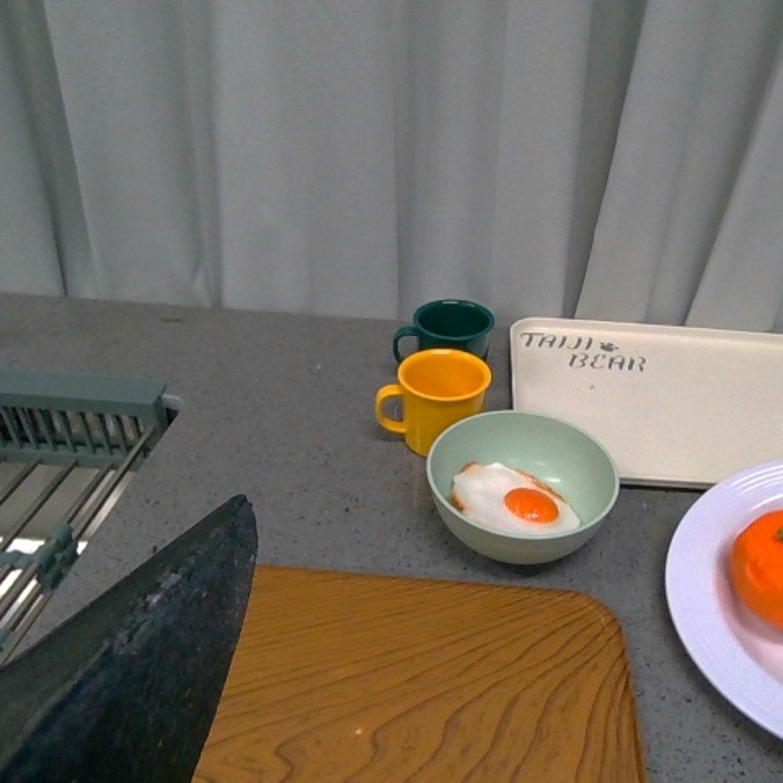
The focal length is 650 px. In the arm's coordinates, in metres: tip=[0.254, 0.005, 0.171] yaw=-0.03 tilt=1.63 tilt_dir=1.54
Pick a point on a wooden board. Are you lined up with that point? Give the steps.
Wooden board: pixel (416, 676)
Going straight down, the gripper lands: below the picture
Offset right in the picture: about -0.028 m
Offset up in the picture: about 0.172 m
Picture right, in the arm's axes = (cos(yaw), sin(yaw)) = (cos(-0.03), sin(-0.03)) = (1.000, -0.030)
Picture up, in the arm's axes = (-sin(yaw), cos(yaw)) = (0.030, 1.000)
Move = offset right * picture right + offset up * picture up = -0.028 * (1.000, -0.030) + 0.172 * (0.030, 1.000) = (-0.023, 0.173) m
New position = tip + move = (0.254, 0.005) + (-0.023, 0.173) = (0.231, 0.178) m
Length of the move = sqrt((-0.023)^2 + 0.173^2) = 0.175 m
Lined up (within 0.02 m)? 0.175 >= 0.02, so no
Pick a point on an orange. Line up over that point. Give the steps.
Orange: pixel (772, 568)
Going straight down, the gripper lands: below the picture
Offset right in the picture: about 0.191 m
Offset up in the picture: about 0.232 m
Picture right, in the arm's axes = (cos(yaw), sin(yaw)) = (cos(-0.03), sin(-0.03)) = (1.000, -0.030)
Picture up, in the arm's axes = (-sin(yaw), cos(yaw)) = (0.030, 1.000)
Move = offset right * picture right + offset up * picture up = 0.191 * (1.000, -0.030) + 0.232 * (0.030, 1.000) = (0.198, 0.226) m
New position = tip + move = (0.254, 0.005) + (0.198, 0.226) = (0.452, 0.231) m
Length of the move = sqrt(0.198^2 + 0.226^2) = 0.300 m
Lined up already (within 0.02 m)? 0.300 >= 0.02, so no
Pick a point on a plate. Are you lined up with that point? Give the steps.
Plate: pixel (725, 645)
Going straight down, the gripper lands: below the picture
Offset right in the picture: about 0.153 m
Offset up in the picture: about 0.195 m
Picture right, in the arm's axes = (cos(yaw), sin(yaw)) = (cos(-0.03), sin(-0.03)) = (1.000, -0.030)
Picture up, in the arm's axes = (-sin(yaw), cos(yaw)) = (0.030, 1.000)
Move = offset right * picture right + offset up * picture up = 0.153 * (1.000, -0.030) + 0.195 * (0.030, 1.000) = (0.159, 0.190) m
New position = tip + move = (0.254, 0.005) + (0.159, 0.190) = (0.413, 0.195) m
Length of the move = sqrt(0.159^2 + 0.190^2) = 0.248 m
Lined up (within 0.02 m)? 0.248 >= 0.02, so no
